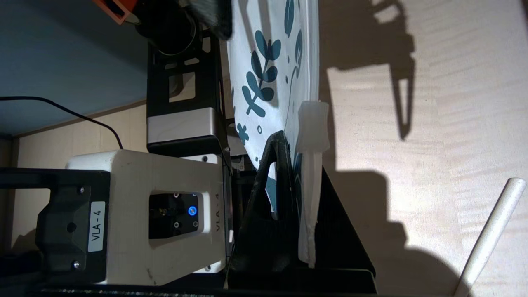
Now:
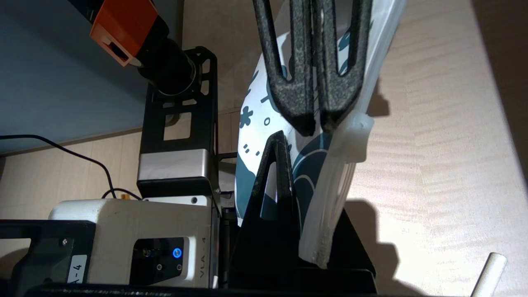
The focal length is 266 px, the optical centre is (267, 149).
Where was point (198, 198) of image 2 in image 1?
[208, 156]
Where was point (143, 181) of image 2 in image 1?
[153, 144]
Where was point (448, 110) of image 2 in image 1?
[467, 36]
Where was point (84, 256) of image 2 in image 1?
[102, 203]
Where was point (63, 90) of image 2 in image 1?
[64, 64]
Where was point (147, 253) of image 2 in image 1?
[164, 212]
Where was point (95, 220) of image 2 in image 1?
[109, 169]
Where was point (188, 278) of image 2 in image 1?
[205, 231]
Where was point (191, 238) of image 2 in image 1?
[205, 194]
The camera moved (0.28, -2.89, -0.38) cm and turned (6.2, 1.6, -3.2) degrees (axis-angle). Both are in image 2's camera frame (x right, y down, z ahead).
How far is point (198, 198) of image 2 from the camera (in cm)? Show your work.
Same point in image 1: (208, 156)
Lens distortion: small
Without the rotation = (208, 156) rotated by (-6.2, -1.6, 3.2) degrees = (199, 182)
Shift in y = 182 − 198 = -16 px
Pixels from centre = 182 − 149 = 33 px
Depth = (focal length × move down − pixels from centre × move ahead) / shift = (266 × (-2.89) − 33 × (-0.38)) / (-16) = (-768.74 − (-12.54)) / (-16) = -756.2 / (-16) = 47.3 cm
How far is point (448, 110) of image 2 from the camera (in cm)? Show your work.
Same point in image 1: (467, 36)
Lens distortion: small
Without the rotation = (467, 36) rotated by (-6.2, -1.6, 3.2) degrees = (454, 81)
Shift in y = 81 − 110 = -29 px
Pixels from centre = 81 − 149 = -68 px
Depth = (focal length × move down − pixels from centre × move ahead) / shift = (266 × (-2.89) − (-68) × (-0.38)) / (-29) = (-768.74 − 25.84) / (-29) = -794.58 / (-29) = 27.4 cm
